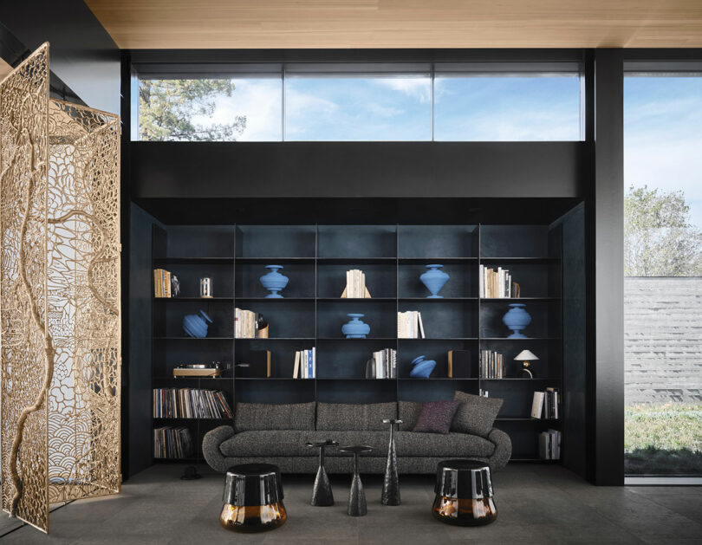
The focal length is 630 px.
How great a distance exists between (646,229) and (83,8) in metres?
5.45

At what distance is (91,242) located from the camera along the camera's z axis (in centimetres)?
553

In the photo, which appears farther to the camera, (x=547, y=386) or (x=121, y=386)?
(x=547, y=386)

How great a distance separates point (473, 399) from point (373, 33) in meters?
3.63

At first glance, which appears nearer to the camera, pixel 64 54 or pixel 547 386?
pixel 64 54

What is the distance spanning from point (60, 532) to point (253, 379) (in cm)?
303

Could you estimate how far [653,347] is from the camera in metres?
6.19

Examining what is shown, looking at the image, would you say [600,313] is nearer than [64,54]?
No

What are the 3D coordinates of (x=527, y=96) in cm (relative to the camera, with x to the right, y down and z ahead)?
(178, -178, 634)

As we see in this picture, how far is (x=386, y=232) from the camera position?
24.5 feet

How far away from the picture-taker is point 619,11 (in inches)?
207

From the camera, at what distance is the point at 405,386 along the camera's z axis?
24.0 feet

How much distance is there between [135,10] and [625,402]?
570cm

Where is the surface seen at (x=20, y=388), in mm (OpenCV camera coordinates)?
(-2473, 869, 4691)

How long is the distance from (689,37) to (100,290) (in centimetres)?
583

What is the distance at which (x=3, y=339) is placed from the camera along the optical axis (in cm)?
471

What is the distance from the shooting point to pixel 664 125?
20.2ft

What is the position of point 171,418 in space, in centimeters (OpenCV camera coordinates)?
(-198, 160, 690)

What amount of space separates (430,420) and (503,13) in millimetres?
3804

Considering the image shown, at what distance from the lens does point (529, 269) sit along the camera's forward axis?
292 inches

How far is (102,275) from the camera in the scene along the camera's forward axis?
5605mm

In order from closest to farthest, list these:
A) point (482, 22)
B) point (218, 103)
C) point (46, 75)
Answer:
point (46, 75) → point (482, 22) → point (218, 103)

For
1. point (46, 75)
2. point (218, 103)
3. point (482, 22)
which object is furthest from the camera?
point (218, 103)
